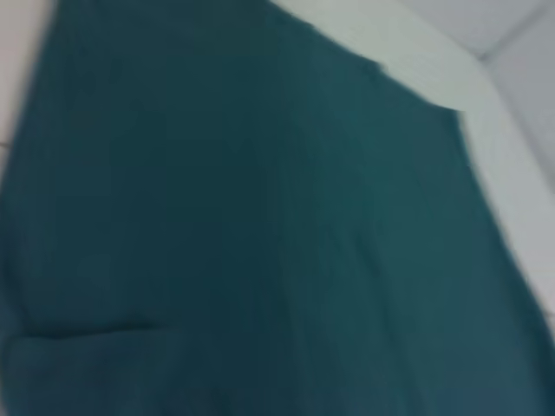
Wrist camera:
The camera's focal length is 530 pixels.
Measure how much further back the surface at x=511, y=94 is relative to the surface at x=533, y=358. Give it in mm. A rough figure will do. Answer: 465 millimetres.
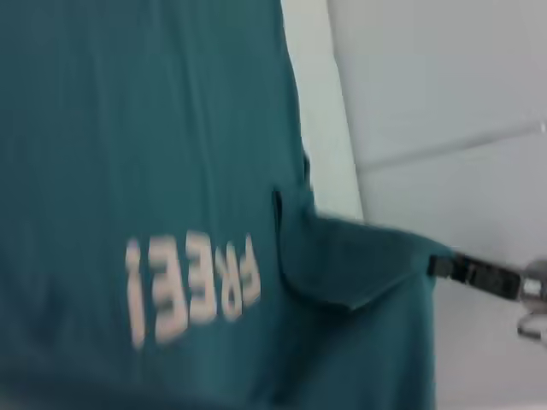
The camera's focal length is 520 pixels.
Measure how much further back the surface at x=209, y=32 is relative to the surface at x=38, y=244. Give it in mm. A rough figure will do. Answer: 200 millimetres.
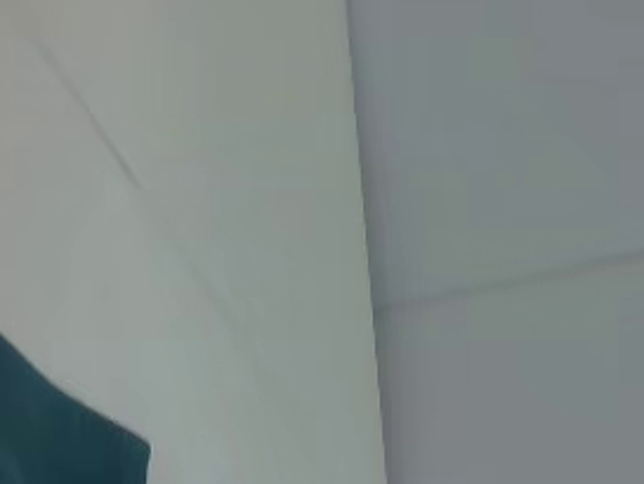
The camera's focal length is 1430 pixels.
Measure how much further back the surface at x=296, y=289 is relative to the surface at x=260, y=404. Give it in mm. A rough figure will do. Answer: 124 millimetres.
